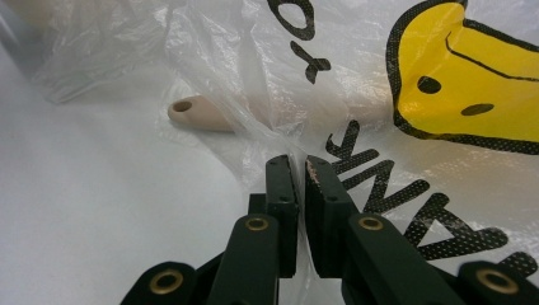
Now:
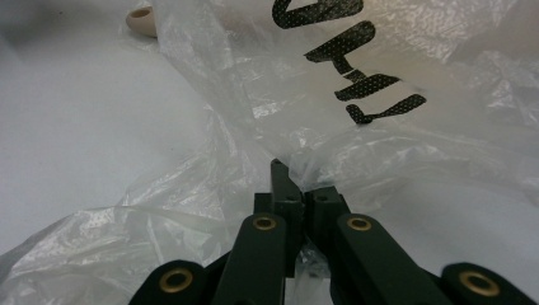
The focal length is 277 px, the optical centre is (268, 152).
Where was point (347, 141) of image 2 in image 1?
hidden
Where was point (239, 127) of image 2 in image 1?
hidden
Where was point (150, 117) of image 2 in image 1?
[190, 235]
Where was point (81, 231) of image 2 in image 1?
out of view
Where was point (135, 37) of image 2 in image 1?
[174, 129]
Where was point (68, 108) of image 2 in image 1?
[108, 218]
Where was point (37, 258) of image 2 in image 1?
out of view
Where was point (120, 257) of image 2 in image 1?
out of view
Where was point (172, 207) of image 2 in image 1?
out of view
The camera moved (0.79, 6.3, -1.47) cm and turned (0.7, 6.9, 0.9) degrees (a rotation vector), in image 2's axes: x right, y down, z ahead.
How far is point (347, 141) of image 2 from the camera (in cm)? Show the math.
Match in image 1: hidden, so can't triangulate
Depth ≈ 11.5 cm
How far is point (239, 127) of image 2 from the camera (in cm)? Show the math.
Match in image 1: hidden, so can't triangulate
Depth ≈ 12.6 cm
